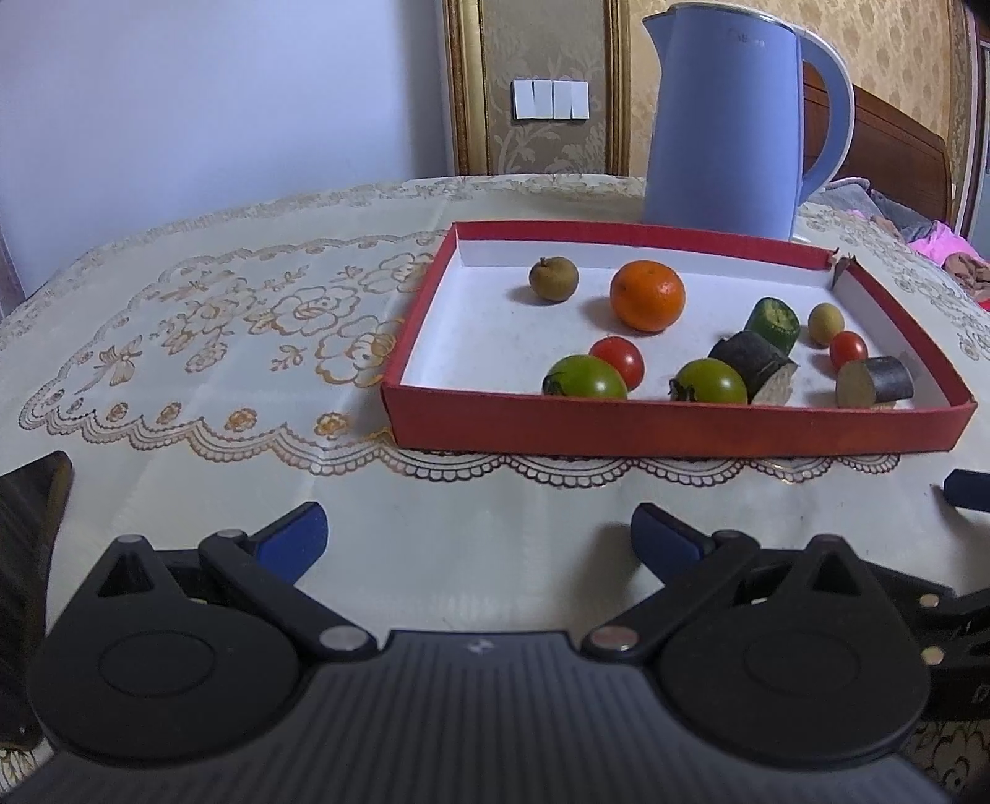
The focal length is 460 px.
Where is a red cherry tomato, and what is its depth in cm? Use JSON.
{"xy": [613, 350], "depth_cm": 19.9}
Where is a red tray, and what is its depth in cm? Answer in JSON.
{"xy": [479, 341], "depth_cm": 24.9}
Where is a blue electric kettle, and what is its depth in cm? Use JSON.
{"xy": [727, 149], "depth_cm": 29.8}
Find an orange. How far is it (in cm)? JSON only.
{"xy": [648, 300], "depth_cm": 23.1}
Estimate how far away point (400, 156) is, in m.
0.923
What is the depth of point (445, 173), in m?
0.969
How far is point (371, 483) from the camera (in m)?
0.177
